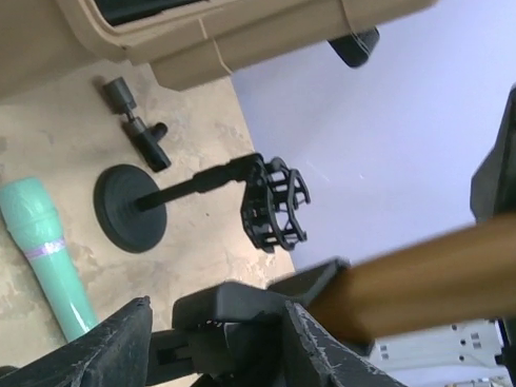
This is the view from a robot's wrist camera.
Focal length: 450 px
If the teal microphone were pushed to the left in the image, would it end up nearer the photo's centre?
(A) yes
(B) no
(B)
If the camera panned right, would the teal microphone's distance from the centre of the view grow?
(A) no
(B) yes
(B)
